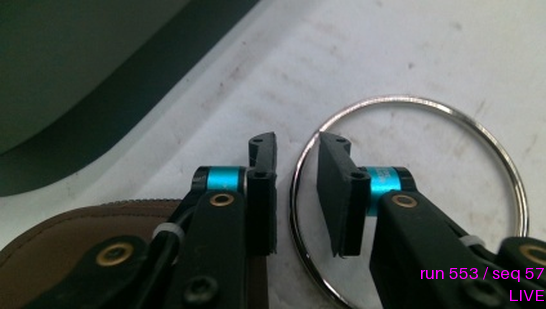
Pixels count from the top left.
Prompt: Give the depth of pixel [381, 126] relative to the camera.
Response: 4.6 in

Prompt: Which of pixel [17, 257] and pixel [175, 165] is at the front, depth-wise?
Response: pixel [17, 257]

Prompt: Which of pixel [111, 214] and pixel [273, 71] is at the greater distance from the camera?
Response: pixel [273, 71]

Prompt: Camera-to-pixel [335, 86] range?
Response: 4.9 in

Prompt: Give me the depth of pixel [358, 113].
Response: 4.7 in

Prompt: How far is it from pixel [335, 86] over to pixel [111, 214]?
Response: 3.9 in

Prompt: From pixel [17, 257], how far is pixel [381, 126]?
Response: 5.2 in

